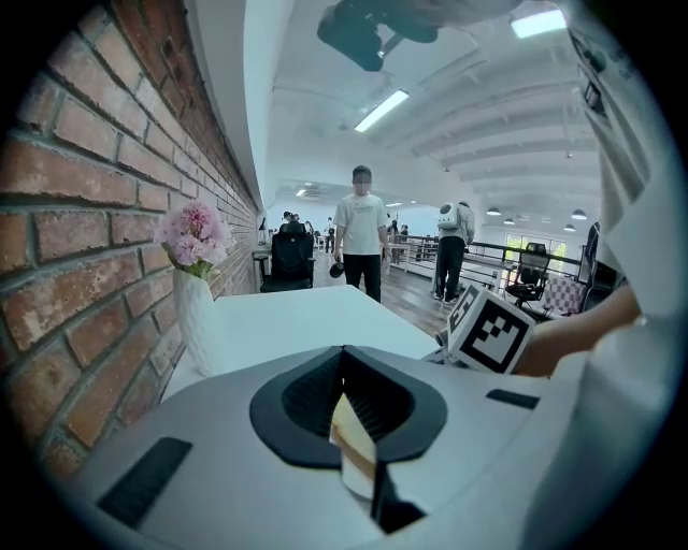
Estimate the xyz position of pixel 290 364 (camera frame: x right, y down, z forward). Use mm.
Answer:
(-28, 48, 74)

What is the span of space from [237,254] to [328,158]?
2.870 meters

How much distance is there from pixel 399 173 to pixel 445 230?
6.963ft

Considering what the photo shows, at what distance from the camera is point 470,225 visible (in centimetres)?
206.6

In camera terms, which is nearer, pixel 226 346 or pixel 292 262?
pixel 226 346

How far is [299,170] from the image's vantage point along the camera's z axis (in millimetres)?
2711

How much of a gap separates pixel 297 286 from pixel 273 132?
9.380 ft

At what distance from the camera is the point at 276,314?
0.489 metres

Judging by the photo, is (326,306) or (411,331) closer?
(411,331)

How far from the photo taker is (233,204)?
2.848ft

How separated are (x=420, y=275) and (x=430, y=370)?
4062 mm

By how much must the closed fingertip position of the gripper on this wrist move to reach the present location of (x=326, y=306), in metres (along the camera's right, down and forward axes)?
(-0.073, 0.071, 0.458)

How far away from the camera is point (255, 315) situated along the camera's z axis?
0.466 m

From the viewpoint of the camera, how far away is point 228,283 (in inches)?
28.72

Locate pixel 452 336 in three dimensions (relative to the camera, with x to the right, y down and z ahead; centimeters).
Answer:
(10.4, 6.3, 13.3)

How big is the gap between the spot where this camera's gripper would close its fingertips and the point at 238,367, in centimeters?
30.2

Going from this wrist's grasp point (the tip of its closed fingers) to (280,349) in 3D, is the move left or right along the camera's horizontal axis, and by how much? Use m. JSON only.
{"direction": "left", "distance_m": 0.156}

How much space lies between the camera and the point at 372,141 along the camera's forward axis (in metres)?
3.001

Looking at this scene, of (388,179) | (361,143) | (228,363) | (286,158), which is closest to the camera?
(228,363)

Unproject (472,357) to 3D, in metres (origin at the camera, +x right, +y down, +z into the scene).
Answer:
(0.110, 0.073, 0.108)

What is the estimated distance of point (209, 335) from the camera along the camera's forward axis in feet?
0.708

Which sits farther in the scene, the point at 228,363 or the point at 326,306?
the point at 326,306

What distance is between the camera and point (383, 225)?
1487 mm

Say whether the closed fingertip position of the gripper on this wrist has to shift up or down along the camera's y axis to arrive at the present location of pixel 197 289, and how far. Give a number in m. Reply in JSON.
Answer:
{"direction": "up", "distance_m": 0.027}

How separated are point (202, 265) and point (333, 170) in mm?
3459

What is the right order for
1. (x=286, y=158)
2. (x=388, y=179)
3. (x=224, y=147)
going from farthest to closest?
(x=388, y=179)
(x=286, y=158)
(x=224, y=147)

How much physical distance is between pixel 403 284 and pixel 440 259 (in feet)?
3.029
